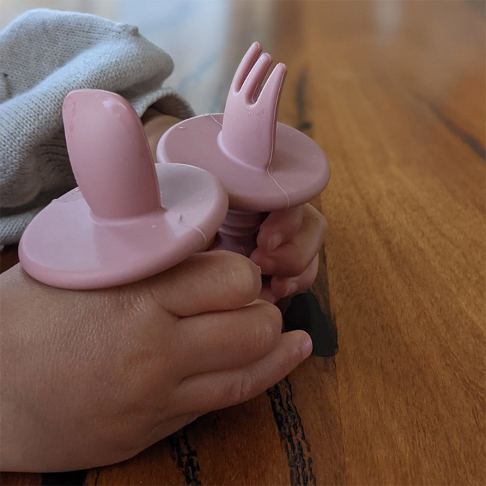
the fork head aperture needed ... 1.4 cm
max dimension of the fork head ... 3.3 cm
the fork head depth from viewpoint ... 19.7 cm
